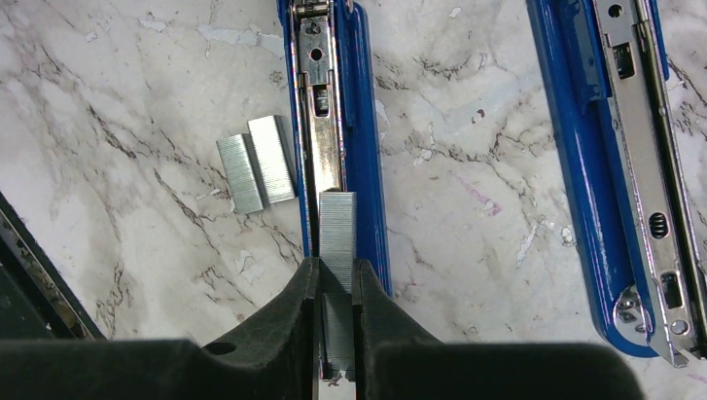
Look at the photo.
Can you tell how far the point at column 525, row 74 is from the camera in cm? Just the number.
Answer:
16.3
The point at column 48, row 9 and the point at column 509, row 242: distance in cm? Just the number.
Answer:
22.3
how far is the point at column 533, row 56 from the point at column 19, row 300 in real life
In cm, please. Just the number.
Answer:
26.9
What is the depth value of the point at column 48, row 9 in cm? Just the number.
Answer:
18.6
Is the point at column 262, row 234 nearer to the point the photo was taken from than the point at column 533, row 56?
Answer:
No.
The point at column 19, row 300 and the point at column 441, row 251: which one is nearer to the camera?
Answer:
point at column 441, row 251
